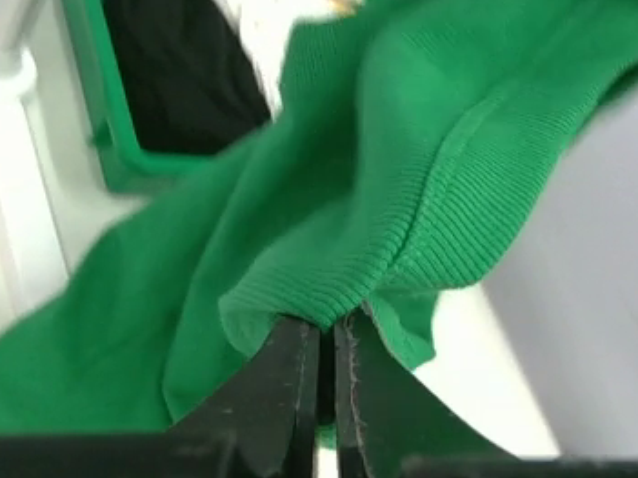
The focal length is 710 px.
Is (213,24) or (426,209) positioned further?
(213,24)

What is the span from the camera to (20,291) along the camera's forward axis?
0.410 m

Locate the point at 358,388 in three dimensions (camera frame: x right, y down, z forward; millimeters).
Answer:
(5, 20, 95)

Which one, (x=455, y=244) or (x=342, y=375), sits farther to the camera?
(x=455, y=244)

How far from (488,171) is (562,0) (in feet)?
0.191

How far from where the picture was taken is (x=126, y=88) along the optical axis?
1.611 feet

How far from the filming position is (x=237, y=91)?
0.504 meters

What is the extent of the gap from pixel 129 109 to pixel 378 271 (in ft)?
1.313

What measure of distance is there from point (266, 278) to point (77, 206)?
14.44 inches

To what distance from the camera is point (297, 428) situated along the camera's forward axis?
3.25 inches

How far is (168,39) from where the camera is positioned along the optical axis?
1.585ft

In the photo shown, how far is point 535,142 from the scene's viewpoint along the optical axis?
0.153m

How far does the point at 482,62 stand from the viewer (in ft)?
0.552

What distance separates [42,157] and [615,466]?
0.490m

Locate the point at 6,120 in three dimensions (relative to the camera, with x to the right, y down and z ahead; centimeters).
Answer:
(-19.9, -7.5, 45.1)

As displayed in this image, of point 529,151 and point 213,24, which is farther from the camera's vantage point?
point 213,24

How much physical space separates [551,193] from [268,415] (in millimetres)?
670

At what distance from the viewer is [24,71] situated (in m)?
0.464

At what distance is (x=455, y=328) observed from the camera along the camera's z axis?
66.5 centimetres

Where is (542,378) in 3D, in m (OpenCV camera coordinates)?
(0.229, 0.143, 0.727)

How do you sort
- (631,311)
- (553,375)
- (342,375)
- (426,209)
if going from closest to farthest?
(342,375), (426,209), (631,311), (553,375)

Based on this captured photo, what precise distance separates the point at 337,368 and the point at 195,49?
0.421 m

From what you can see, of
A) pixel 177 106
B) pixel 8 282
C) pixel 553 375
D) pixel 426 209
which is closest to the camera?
pixel 426 209
